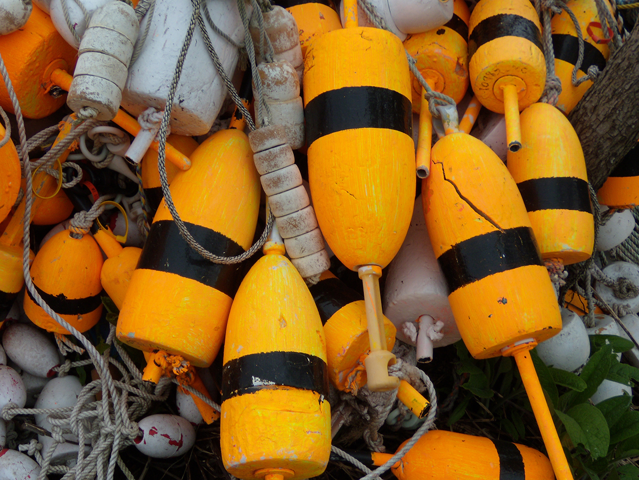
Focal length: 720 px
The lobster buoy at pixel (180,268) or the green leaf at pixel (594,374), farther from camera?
The green leaf.

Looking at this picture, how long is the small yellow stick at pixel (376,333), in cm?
About 14.5 cm.

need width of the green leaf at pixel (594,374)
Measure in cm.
Roughly 3.2 cm.

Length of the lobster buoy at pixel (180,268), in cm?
around 27.8 cm

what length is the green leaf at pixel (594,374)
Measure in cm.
I'd put the green leaf at pixel (594,374) at 9.5 cm.

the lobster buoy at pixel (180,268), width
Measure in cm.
11.7 cm wide.

